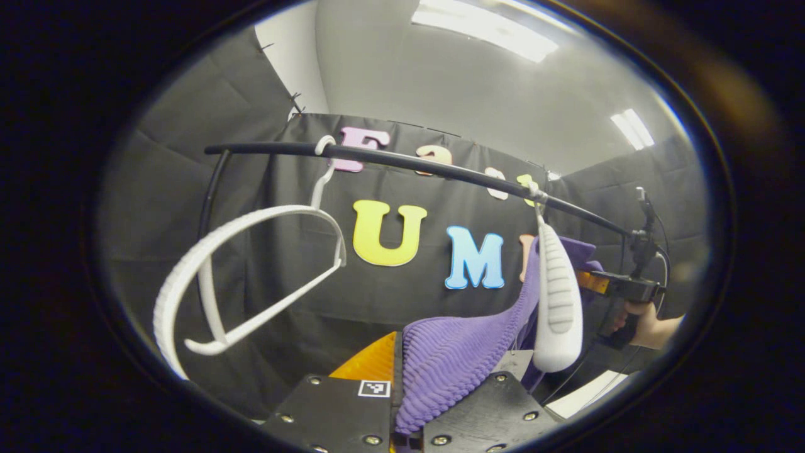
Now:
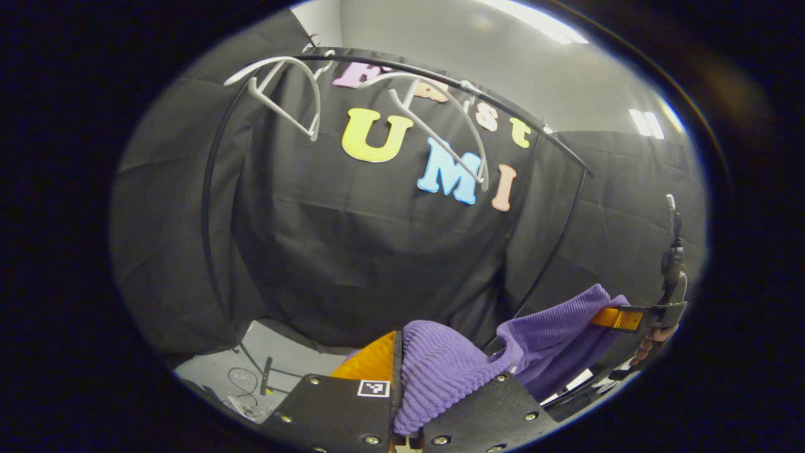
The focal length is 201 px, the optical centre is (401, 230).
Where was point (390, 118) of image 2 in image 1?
[401, 209]
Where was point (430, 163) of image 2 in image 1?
[454, 259]
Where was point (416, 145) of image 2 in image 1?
[434, 239]
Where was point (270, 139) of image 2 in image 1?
[272, 245]
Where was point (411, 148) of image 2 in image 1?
[430, 243]
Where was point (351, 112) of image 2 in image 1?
[356, 206]
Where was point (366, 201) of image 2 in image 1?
[393, 309]
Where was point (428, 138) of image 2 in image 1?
[447, 229]
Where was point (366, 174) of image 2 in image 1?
[387, 280]
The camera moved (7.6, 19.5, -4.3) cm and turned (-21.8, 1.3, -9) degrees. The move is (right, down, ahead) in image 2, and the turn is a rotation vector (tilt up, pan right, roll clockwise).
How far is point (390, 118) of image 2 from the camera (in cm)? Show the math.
Match in image 1: (401, 209)
Lens distortion: too large to triangulate
Depth by eye ≈ 85.3 cm
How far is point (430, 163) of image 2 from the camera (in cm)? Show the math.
Match in image 1: (454, 259)
Lens distortion: too large to triangulate
Depth by eye ≈ 90.1 cm
